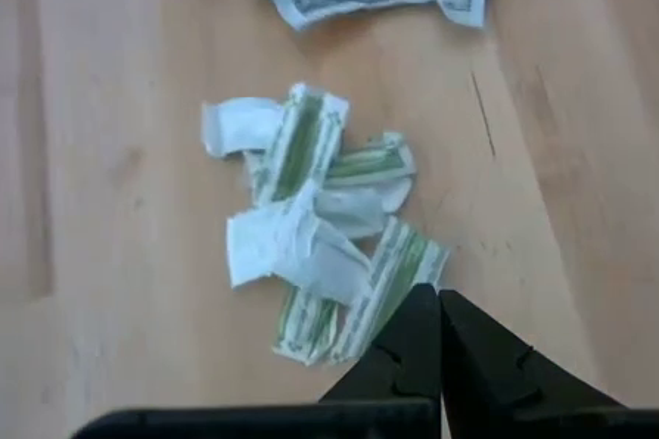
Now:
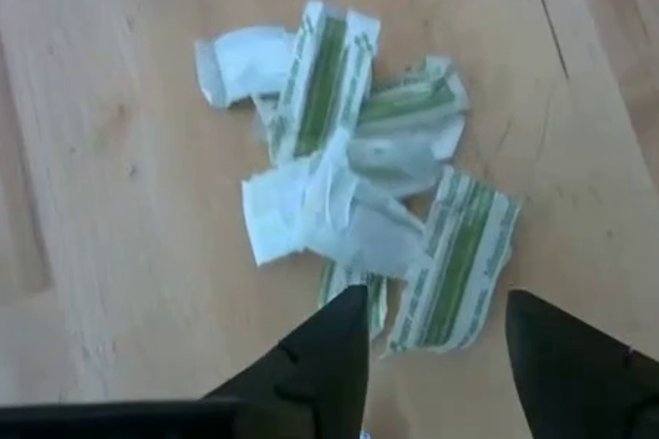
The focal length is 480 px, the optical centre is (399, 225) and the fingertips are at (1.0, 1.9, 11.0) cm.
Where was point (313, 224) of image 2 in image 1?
[281, 255]
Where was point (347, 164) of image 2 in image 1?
[312, 208]
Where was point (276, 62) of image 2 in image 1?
[265, 126]
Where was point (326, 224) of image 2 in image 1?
[292, 255]
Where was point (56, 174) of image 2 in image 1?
[72, 199]
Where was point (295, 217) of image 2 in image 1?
[267, 249]
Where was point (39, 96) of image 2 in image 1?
[68, 135]
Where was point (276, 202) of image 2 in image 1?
[253, 236]
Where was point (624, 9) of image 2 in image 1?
[540, 108]
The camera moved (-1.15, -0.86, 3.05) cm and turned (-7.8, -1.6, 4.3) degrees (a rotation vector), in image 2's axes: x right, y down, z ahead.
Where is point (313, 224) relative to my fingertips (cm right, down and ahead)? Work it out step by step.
In image 1: (281, 255)
Lens distortion: small
With the camera's turn undone = (281, 255) rotated by (7.8, 1.6, -4.3) degrees = (295, 198)
Shift in y = 198 - 224 = -26 px
Pixels from centre = 198 - 225 = -27 px
Depth = (focal length · move down - pixels from centre · move ahead) / shift = (480 · (-0.86) - (-27) · 3.05) / (-26) = (-412.8 - (-82.35)) / (-26) = -330.45 / (-26) = 12.7 cm
Right of the camera = (x - centre x) · depth / focal length = (313 - 399) · 12.7 / 480 = -2.3 cm
Down from the camera = (y - centre y) · depth / focal length = (224 - 225) · 12.7 / 480 = 0.0 cm
From the fingertips = (right, down, depth) - fingertips = (-2.3, 0.0, 12.7) - (1.0, 1.9, 11.0) = (-3.3, -1.9, 1.7) cm
Is that point where the fingertips would close? no
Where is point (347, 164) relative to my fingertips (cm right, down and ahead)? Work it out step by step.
In image 1: (312, 208)
Lens distortion: small
With the camera's turn undone = (312, 208) rotated by (7.8, 1.6, -4.3) degrees = (321, 148)
Shift in x = 321 - 347 = -26 px
Pixels from centre = 321 - 399 = -78 px
Depth = (focal length · move right - pixels from centre · move ahead) / shift = (480 · (-1.15) - (-78) · 3.05) / (-26) = (-552 - (-237.9)) / (-26) = -314.1 / (-26) = 12.1 cm
Right of the camera = (x - centre x) · depth / focal length = (347 - 399) · 12.1 / 480 = -1.3 cm
Down from the camera = (y - centre y) · depth / focal length = (164 - 225) · 12.1 / 480 = -1.5 cm
From the fingertips = (right, down, depth) - fingertips = (-1.3, -1.5, 12.1) - (1.0, 1.9, 11.0) = (-2.3, -3.4, 1.1) cm
Is that point where the fingertips would close? no
